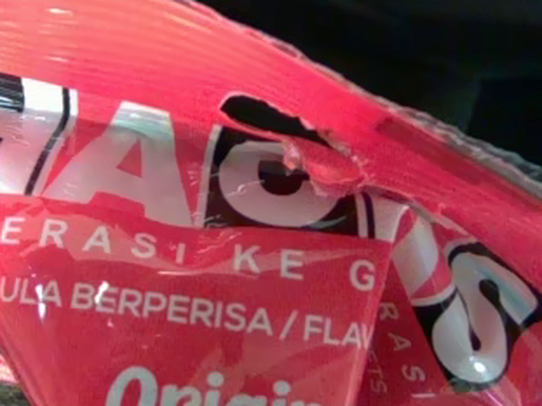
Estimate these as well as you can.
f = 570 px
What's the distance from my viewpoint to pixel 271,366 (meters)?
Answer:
0.065
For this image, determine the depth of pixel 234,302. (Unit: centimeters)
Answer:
6.7
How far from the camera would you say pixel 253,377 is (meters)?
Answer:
0.064
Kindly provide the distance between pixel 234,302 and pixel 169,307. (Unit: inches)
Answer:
0.3
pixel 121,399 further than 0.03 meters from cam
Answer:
Yep
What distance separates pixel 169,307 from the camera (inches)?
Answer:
2.6
